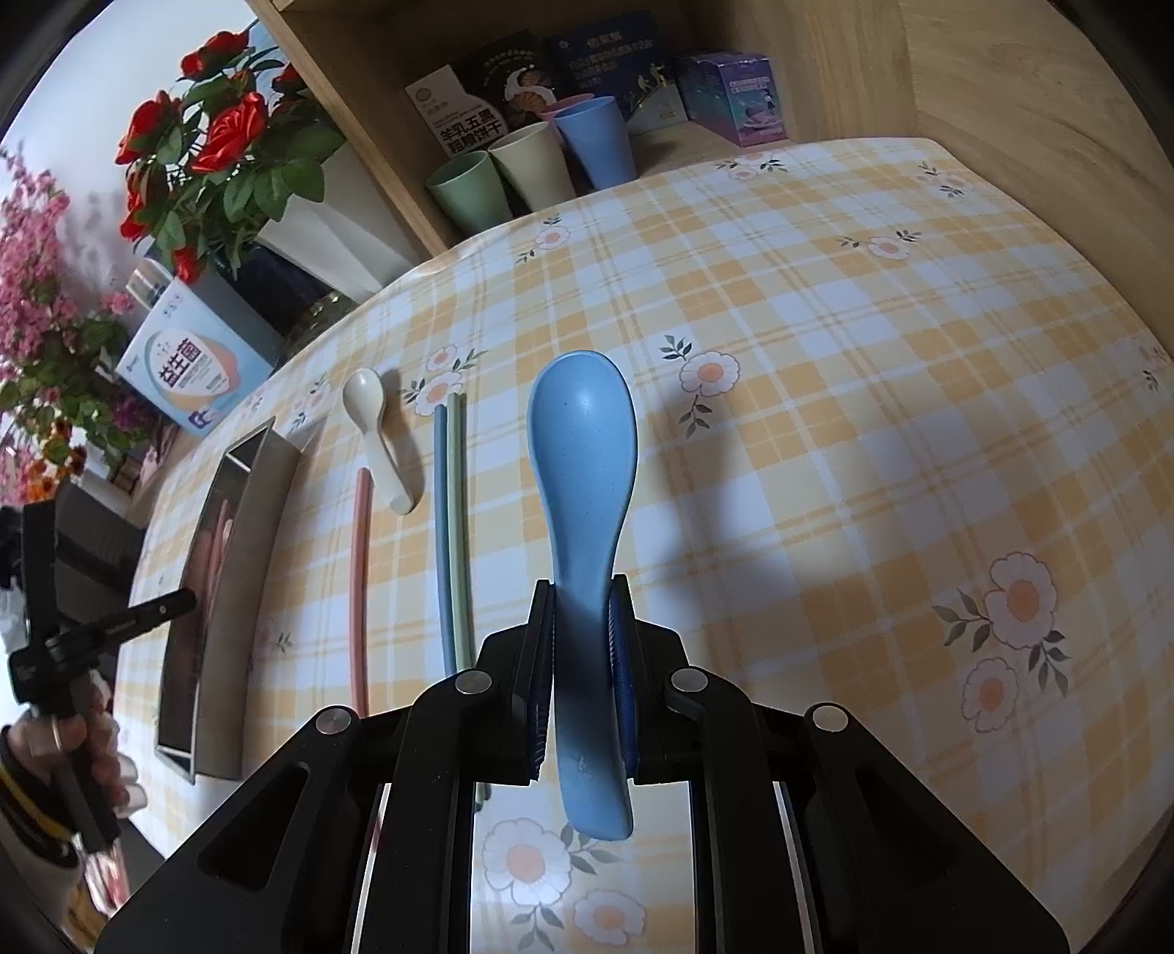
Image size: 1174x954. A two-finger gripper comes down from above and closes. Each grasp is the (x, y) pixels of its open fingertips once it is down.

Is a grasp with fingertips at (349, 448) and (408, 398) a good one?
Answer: Yes

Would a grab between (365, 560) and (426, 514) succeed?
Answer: No

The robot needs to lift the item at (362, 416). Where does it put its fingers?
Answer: [[360, 456], [405, 418]]

